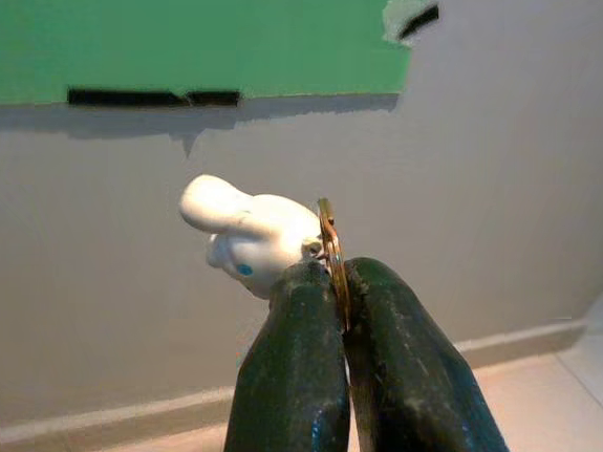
1. Estimate the camera's range to the spot at x=501, y=136.
55.5 cm
2. How far does the camera sit from the small white figurine charm at x=249, y=236?
11.2 cm
3. Tell me whether the spot at x=291, y=56 is closer to the camera than the spot at x=34, y=22. Write 1 for yes and 0 for no.
0
4. Measure how far the spot at x=28, y=115 and the small white figurine charm at x=249, y=236 are from each other.
39.0 cm
5. From where the camera stands, is the spot at x=340, y=86 or the spot at x=602, y=249 closer?
the spot at x=340, y=86
6. Looking at this photo, what's the depth of the spot at x=28, y=115?
39.8 cm
